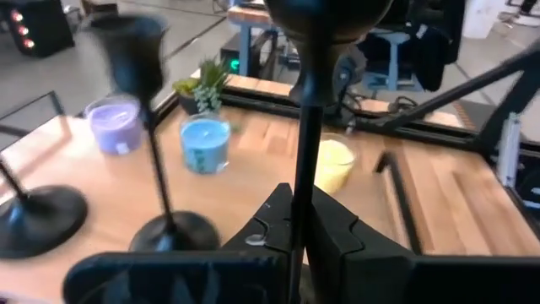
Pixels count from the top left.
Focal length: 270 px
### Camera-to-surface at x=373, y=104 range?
approx. 77.1 cm

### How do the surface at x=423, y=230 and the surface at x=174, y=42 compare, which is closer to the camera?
the surface at x=423, y=230

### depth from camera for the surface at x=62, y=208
approx. 22.8 cm

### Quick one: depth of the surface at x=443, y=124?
approx. 68.8 cm

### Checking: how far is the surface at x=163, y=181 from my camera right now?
approx. 16.8 cm

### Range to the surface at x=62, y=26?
approx. 290.2 cm

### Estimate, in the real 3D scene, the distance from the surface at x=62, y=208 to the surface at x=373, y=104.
approx. 73.9 cm

